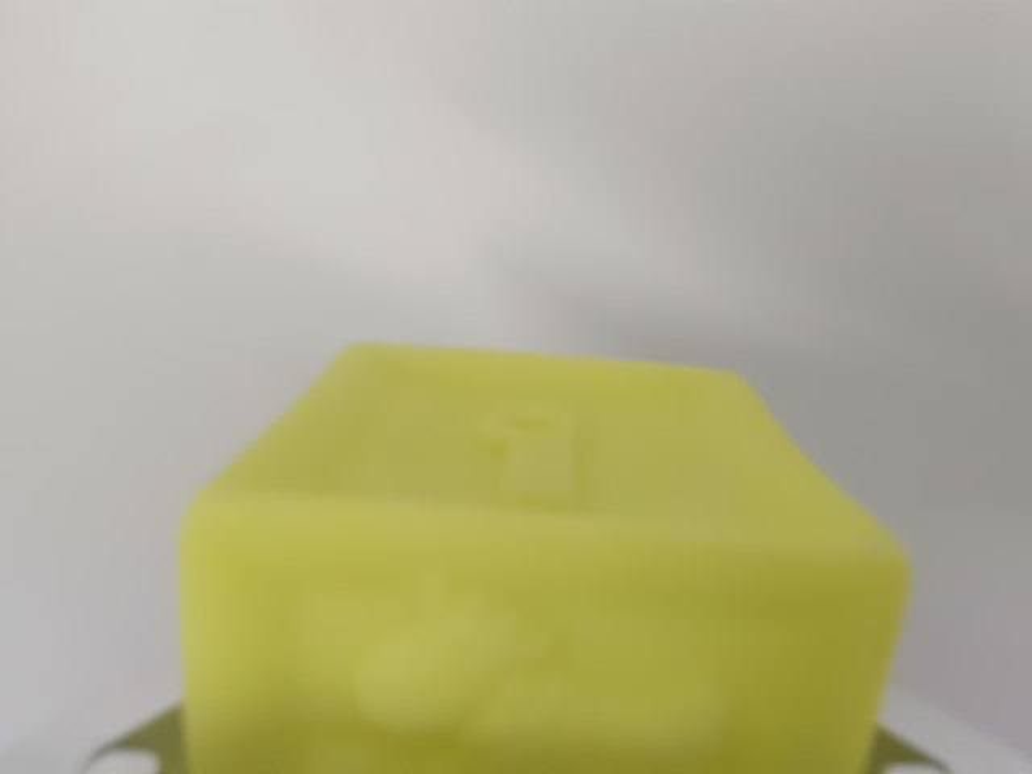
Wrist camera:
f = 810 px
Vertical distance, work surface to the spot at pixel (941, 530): 0.0 inches.
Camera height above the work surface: 7.1 inches.
